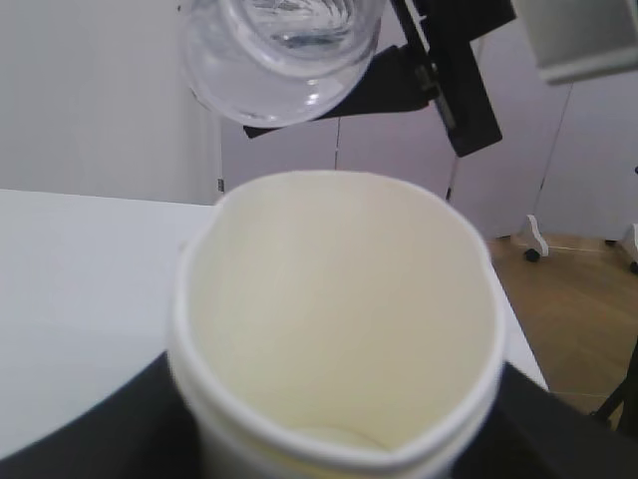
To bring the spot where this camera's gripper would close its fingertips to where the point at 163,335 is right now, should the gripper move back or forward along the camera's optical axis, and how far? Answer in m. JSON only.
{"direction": "forward", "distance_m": 0.231}

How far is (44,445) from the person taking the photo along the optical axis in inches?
2.70

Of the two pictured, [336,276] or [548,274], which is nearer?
[336,276]

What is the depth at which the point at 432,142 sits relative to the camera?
1.620 metres

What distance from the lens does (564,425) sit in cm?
7.3

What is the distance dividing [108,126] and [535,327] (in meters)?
1.319

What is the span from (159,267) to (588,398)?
1.258 meters

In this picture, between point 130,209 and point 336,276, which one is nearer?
point 336,276

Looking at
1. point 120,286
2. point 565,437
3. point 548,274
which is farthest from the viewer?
point 548,274

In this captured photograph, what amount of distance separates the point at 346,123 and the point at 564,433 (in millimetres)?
1522

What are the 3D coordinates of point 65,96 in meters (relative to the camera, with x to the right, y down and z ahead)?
(-0.385, -0.193, 0.750)

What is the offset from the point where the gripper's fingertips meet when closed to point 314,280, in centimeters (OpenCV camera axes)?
(-0.3, -1.6, 1.1)

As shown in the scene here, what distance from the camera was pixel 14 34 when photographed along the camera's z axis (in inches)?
24.91

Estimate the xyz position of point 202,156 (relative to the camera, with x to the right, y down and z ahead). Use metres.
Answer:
(-0.326, -0.188, 1.375)

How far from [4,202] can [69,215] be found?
7.6 cm

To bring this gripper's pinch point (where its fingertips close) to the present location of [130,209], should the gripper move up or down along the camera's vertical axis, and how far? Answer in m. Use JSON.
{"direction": "up", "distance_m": 0.047}

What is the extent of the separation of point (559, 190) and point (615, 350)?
23.94 inches

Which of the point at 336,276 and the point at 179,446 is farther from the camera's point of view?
the point at 336,276

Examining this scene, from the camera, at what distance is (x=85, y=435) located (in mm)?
71

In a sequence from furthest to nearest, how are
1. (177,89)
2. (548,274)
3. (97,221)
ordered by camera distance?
1. (548,274)
2. (177,89)
3. (97,221)

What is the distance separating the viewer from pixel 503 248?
1941 millimetres

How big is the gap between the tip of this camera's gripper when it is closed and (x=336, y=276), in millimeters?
20

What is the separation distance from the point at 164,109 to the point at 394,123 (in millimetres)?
752

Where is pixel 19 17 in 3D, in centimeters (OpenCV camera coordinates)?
(-38.8, -26.7, 63.9)

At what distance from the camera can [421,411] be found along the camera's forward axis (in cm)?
11.7

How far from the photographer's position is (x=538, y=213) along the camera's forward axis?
1.844 metres

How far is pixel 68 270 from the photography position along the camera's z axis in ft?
1.359
